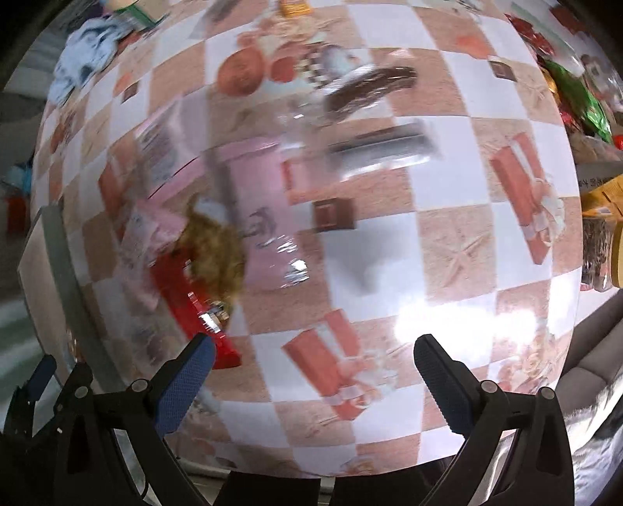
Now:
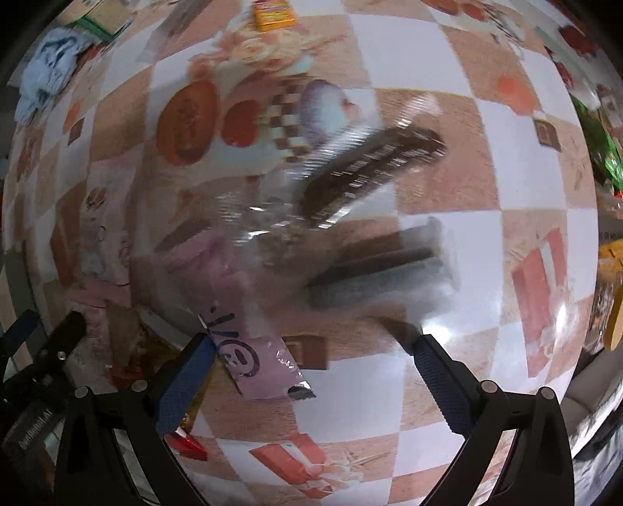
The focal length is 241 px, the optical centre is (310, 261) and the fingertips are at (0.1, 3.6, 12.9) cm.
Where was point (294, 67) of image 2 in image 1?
[314, 38]
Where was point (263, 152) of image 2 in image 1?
[300, 85]
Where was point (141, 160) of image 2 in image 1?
[205, 97]
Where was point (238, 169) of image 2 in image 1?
[283, 95]
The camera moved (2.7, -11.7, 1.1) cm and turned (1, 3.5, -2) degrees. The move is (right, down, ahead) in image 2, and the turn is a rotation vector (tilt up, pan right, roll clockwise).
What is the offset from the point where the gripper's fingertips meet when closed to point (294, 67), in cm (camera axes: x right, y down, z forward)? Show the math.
Match in image 1: (314, 38)
Lens distortion: too large to triangulate
Depth ≈ 9.9 cm
Right of the camera ≈ -0.9 cm
Down from the camera ≈ -10.5 cm
From the fingertips = (right, down, depth) - fingertips = (-0.9, -10.5, 9.9) - (0.1, 3.6, 12.9) = (-1.0, -14.1, -3.0) cm
Is that point where the fingertips would close? no
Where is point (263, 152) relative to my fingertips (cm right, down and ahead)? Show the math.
Match in image 1: (300, 85)
Lens distortion: too large to triangulate
Depth ≈ 11.1 cm
Right of the camera ≈ -2.4 cm
Down from the camera ≈ -5.5 cm
From the fingertips = (right, down, depth) - fingertips = (-2.4, -5.5, 11.1) - (0.1, 3.6, 12.9) = (-2.5, -9.1, -1.8) cm
Is that point where the fingertips would close? no
